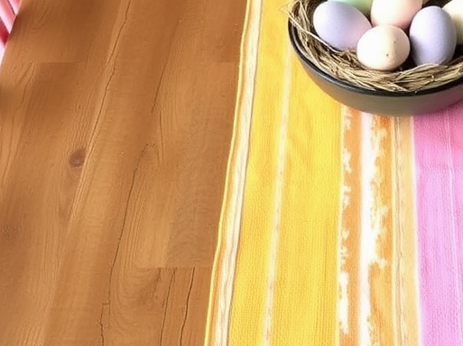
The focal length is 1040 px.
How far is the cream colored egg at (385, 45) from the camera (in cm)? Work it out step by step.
Opposite edges: (356, 48), (410, 48)
Real span: about 5.6 cm
Apparent span = 410 - 356 = 54 px
Depth = focal length * real span / apparent span = 1040 * 5.6 / 54 = 107.9 cm
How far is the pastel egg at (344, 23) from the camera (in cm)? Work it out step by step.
Opposite edges: (315, 9), (360, 39)
Real span: about 5.7 cm
Apparent span = sqrt((360 - 315)^2 + (39 - 9)^2) = 54 px
Depth = focal length * real span / apparent span = 1040 * 5.7 / 54 = 109.8 cm
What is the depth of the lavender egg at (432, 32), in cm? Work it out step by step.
Opposite edges: (432, 5), (432, 66)
Real span: about 6.3 cm
Apparent span = 66 - 5 = 61 px
Depth = focal length * real span / apparent span = 1040 * 6.3 / 61 = 107.4 cm
